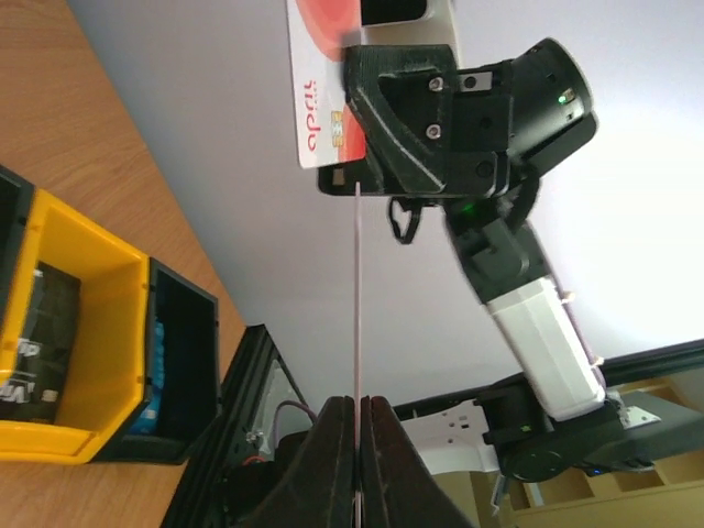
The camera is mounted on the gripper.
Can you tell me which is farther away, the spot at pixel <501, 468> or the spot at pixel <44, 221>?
spot at pixel <501, 468>
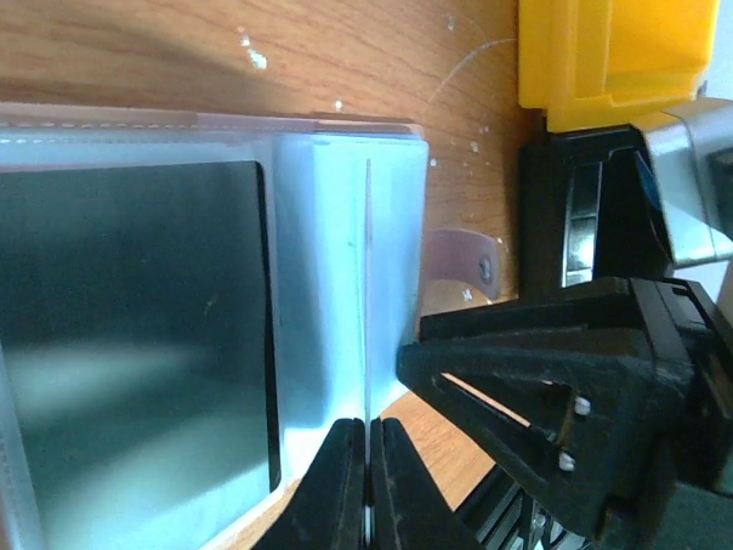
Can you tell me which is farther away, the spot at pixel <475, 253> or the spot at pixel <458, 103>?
spot at pixel <458, 103>
